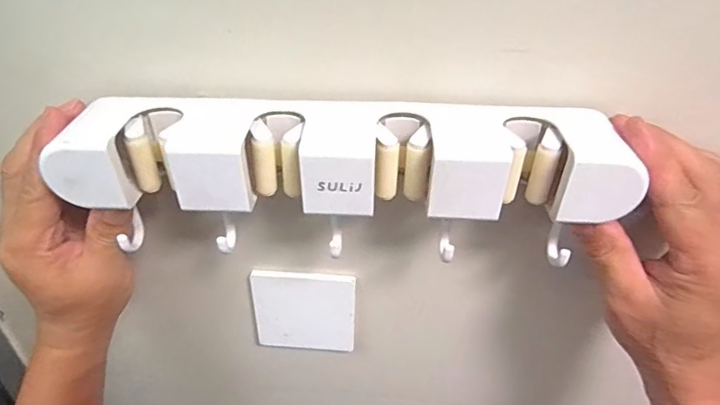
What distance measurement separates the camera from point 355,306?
397 mm

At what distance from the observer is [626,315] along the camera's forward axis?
270mm

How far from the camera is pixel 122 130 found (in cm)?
25.7

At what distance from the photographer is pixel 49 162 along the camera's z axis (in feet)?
0.82

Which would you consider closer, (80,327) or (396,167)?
(396,167)

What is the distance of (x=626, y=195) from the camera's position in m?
0.25

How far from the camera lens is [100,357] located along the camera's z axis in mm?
334

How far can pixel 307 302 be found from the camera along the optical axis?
1.287 ft

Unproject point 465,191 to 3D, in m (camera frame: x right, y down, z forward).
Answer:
(0.056, -0.006, 0.250)

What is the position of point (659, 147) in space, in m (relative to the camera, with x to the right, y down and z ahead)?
(0.157, -0.029, 0.247)

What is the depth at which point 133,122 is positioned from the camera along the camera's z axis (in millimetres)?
268

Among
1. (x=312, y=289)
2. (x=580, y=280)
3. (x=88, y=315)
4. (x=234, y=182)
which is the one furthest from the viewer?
(x=312, y=289)

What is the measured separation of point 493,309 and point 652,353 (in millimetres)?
132

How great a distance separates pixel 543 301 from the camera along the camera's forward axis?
0.37 m

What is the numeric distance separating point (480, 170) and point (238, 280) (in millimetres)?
249

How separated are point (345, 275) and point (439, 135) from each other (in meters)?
0.17

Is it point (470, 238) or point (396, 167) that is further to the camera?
point (470, 238)

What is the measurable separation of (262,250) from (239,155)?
0.14m

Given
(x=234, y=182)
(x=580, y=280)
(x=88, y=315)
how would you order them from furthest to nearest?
(x=580, y=280) → (x=88, y=315) → (x=234, y=182)

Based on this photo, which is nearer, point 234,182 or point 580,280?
point 234,182

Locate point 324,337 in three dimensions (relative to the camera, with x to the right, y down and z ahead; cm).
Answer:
(-3.2, 12.1, 41.8)

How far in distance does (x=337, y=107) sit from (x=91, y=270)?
0.18m

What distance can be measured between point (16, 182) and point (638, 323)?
0.37 meters
